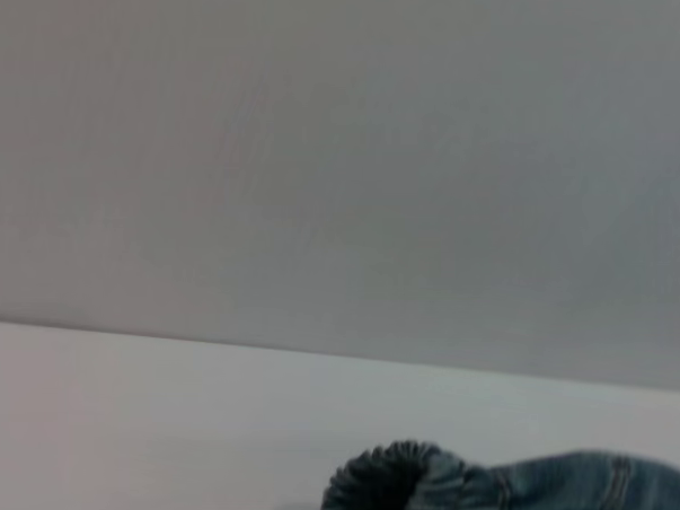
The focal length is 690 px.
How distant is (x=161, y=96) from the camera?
1.181ft

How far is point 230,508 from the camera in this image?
0.362 meters

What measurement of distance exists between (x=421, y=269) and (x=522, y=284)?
8.1 cm

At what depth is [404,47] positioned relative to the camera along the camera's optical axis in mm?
364

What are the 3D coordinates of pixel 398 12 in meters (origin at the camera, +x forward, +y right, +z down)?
(0.351, 0.030, -0.123)

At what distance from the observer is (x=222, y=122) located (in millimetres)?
375

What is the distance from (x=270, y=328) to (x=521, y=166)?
7.78 inches

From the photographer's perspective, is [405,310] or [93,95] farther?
[405,310]

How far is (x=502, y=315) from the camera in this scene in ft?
1.668

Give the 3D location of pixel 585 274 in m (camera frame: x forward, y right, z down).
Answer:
(0.498, 0.177, 0.014)

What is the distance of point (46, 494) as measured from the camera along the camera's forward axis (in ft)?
1.094

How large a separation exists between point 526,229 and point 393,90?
145mm

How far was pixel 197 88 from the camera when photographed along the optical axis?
361mm

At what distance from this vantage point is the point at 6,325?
0.417 metres

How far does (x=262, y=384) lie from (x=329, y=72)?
20.7 centimetres

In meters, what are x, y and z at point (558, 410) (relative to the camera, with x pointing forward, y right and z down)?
(0.552, 0.175, 0.124)

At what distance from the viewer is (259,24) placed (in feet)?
1.136

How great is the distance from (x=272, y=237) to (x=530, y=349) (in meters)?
0.235

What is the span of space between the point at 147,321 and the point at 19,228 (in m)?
0.098
